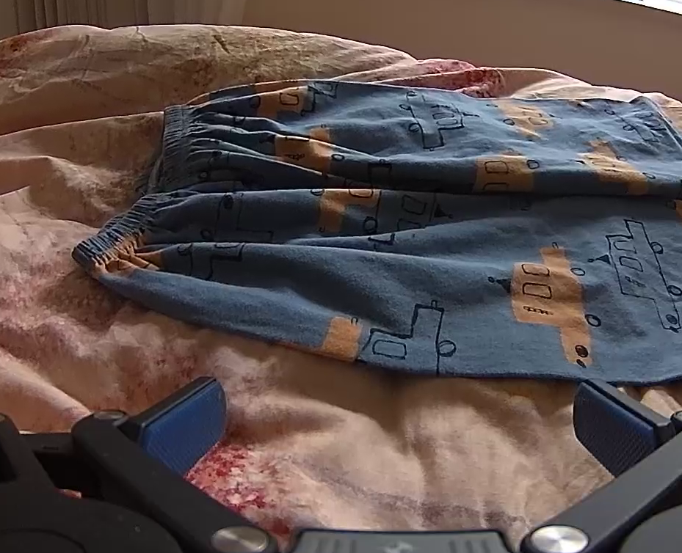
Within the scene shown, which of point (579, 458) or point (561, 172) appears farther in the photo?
point (561, 172)

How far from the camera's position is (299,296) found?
286 mm

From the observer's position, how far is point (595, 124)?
444 mm

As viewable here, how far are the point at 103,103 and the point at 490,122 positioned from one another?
0.352 metres

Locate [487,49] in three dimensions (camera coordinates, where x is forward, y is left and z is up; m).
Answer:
(1.608, -0.461, 0.733)

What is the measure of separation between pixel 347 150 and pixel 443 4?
1.455 metres

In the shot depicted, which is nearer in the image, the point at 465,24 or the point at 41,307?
the point at 41,307

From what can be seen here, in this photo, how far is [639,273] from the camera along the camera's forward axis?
29.6 centimetres

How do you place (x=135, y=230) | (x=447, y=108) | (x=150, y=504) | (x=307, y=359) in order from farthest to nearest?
(x=447, y=108) → (x=135, y=230) → (x=307, y=359) → (x=150, y=504)

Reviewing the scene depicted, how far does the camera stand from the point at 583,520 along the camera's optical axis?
0.206 feet

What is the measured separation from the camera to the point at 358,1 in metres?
1.619

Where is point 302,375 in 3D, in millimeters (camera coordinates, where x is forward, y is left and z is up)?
(244, 18, -45)

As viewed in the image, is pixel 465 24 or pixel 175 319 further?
pixel 465 24

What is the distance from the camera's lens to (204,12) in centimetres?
160.6

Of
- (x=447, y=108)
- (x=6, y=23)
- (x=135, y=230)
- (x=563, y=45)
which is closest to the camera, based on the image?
(x=135, y=230)

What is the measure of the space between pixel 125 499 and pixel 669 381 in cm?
25.0

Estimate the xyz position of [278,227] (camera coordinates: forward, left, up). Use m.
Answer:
(0.338, 0.039, 0.030)

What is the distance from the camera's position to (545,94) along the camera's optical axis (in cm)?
49.6

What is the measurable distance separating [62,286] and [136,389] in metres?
0.102

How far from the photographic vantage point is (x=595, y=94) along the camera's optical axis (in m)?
0.503

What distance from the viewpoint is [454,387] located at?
24.0 cm

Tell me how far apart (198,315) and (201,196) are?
0.339 ft

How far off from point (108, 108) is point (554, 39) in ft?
4.978
